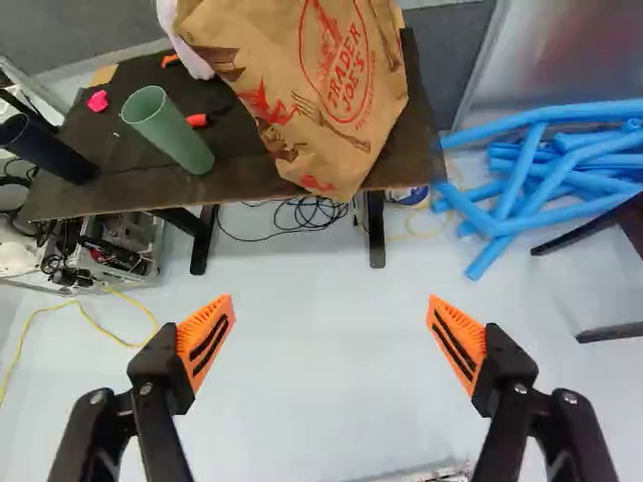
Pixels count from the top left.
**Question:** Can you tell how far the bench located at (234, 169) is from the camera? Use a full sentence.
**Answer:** The bench located at (234, 169) appears at a camera distance of 55.2 cm.

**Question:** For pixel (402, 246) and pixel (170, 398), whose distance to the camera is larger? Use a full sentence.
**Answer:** Comparing pixel (402, 246) with pixel (170, 398), the object at greater depth is pixel (402, 246).

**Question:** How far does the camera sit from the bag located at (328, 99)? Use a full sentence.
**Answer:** From where the picture was taken, the bag located at (328, 99) is about 36.9 cm away.

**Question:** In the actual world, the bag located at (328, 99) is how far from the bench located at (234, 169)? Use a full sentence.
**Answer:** In the real scene, the bag located at (328, 99) and the bench located at (234, 169) are separated by 28.8 cm, point to point.

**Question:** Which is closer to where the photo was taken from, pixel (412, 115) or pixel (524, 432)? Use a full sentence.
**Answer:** Of pixel (412, 115) and pixel (524, 432), the one in front from the camera's view is pixel (524, 432).

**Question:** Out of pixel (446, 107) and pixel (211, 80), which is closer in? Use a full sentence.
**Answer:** Comparing how far pixel (446, 107) and pixel (211, 80) are from the camera, the nearer is pixel (211, 80).

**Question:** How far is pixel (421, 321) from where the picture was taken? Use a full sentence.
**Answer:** From the look of it, pixel (421, 321) is 96.9 cm from the camera.

